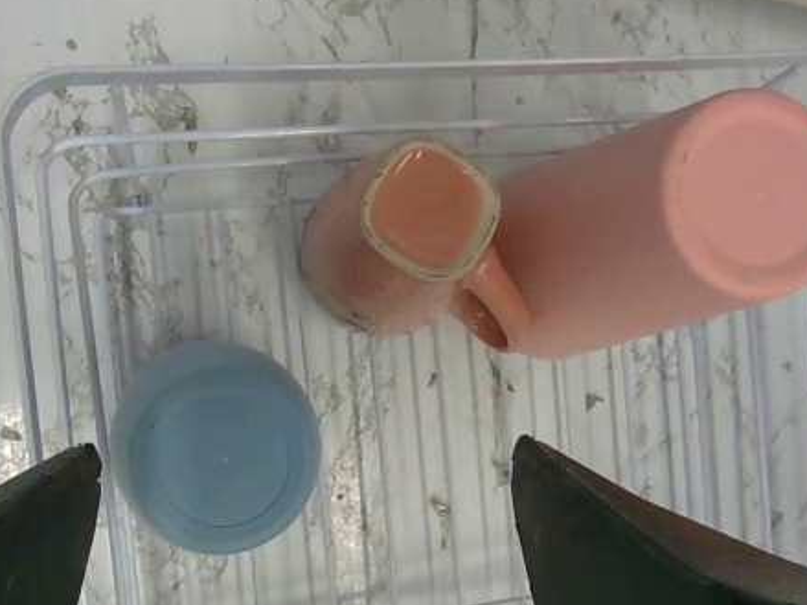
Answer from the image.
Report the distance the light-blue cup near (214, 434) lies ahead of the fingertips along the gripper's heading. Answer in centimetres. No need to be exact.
3 cm
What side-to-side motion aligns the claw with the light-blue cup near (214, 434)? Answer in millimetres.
left: 25 mm
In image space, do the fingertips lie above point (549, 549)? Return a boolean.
true
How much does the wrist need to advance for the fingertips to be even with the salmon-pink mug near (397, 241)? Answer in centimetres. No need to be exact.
10 cm
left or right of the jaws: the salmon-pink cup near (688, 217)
right
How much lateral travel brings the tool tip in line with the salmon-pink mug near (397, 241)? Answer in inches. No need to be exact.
right: 1 in
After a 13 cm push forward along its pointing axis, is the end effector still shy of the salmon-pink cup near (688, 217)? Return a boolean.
false
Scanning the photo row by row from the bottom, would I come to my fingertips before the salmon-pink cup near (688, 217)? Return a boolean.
true
